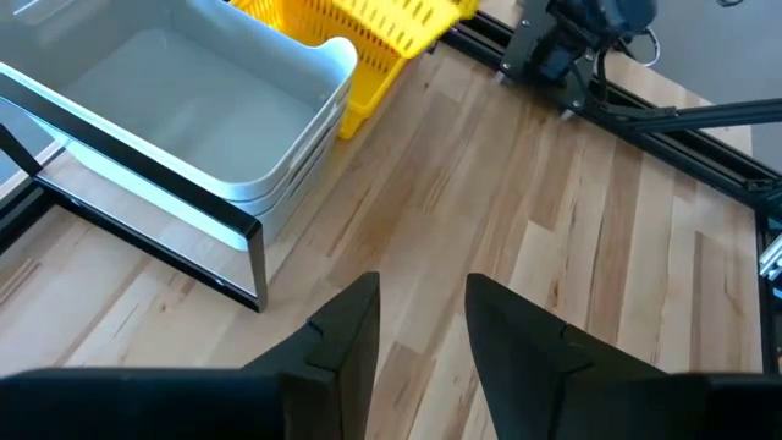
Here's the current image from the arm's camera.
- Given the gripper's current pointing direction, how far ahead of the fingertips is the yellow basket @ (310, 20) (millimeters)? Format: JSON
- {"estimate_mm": 371}
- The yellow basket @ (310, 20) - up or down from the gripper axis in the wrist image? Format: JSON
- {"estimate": "up"}
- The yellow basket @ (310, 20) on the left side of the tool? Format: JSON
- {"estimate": true}
